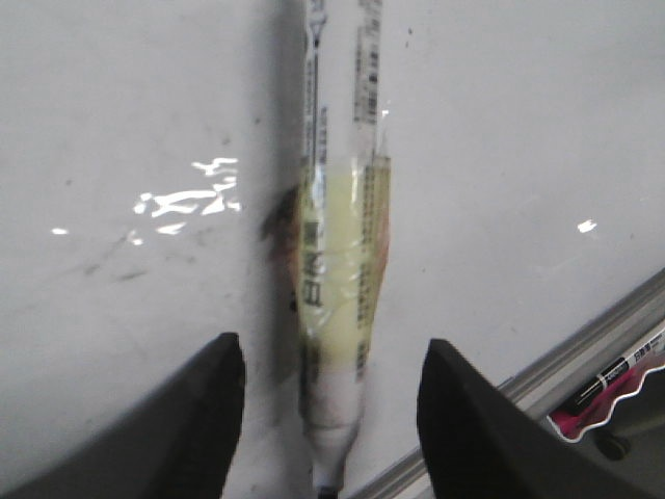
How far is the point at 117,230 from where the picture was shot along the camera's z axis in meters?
0.101

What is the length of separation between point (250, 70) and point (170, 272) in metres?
0.047

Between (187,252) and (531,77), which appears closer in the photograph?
(187,252)

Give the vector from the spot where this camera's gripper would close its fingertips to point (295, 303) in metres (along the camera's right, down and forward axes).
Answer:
(-0.009, -0.015, 0.010)

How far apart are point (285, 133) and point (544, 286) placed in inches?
5.19

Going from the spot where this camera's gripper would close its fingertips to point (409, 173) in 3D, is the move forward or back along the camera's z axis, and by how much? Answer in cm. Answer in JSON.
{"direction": "forward", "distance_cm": 2.6}

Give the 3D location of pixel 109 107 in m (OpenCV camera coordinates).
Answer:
(-0.042, -0.023, 0.096)

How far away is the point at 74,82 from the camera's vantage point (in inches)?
3.66

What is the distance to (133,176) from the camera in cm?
10.1

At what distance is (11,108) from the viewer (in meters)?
0.089

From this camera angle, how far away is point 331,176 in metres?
0.105

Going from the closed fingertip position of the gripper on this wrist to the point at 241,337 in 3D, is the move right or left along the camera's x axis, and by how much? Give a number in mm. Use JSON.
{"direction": "left", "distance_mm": 21}

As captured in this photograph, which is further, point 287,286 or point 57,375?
point 287,286

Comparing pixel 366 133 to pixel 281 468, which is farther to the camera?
pixel 281 468

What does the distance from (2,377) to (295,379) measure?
0.208 feet

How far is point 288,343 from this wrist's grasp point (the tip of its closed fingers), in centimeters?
1.6

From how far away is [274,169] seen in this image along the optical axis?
0.119 metres

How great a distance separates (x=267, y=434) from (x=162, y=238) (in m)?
0.056

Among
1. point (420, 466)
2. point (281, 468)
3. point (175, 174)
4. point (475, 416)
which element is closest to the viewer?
point (475, 416)

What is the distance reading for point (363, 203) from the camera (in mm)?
107

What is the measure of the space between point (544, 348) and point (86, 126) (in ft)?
0.599

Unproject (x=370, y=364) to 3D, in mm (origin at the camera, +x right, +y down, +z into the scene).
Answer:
(10, 38, 143)

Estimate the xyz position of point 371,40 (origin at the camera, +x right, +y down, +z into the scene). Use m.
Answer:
(0.008, -0.039, 0.105)

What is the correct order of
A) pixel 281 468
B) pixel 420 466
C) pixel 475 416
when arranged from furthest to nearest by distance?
1. pixel 420 466
2. pixel 281 468
3. pixel 475 416

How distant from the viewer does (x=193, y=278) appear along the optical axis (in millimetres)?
111

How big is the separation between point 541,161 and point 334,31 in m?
0.115

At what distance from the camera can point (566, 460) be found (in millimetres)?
71
